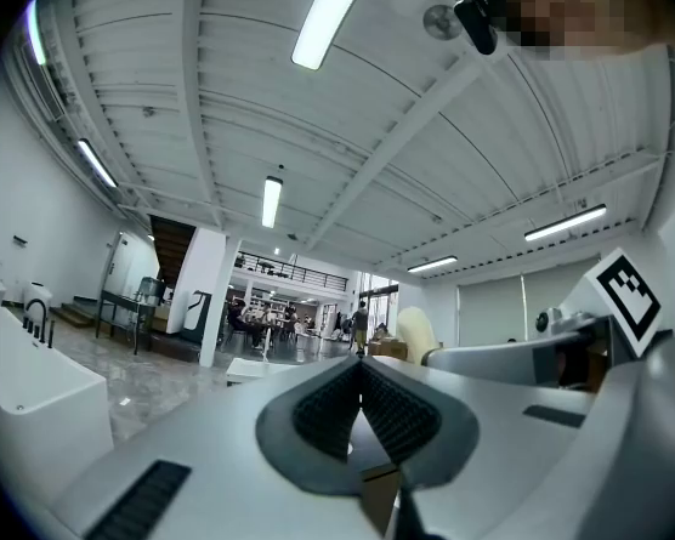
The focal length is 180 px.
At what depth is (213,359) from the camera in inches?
118.19

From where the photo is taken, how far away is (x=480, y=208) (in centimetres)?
200.8

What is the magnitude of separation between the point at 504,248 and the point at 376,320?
165.21 inches

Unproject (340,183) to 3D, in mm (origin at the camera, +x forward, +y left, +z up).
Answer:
(2176, -26, 1085)

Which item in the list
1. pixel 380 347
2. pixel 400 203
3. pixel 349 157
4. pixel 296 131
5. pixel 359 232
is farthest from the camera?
pixel 380 347

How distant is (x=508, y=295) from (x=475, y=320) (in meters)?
1.04

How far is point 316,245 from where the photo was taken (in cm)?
417.6

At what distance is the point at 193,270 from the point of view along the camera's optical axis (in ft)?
11.56

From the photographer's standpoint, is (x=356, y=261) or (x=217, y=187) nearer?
(x=217, y=187)

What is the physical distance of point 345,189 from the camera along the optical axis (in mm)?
2186

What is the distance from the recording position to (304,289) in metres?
5.53

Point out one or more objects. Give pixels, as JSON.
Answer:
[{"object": "soap", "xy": [415, 333]}]

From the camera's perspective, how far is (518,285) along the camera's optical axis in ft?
9.96

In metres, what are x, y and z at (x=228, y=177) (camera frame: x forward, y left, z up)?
(2.273, 1.563, 1.298)

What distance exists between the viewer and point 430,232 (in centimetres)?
286.8

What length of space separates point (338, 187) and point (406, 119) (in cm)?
121.5

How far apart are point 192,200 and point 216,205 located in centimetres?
54.2

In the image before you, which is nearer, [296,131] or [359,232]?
[296,131]
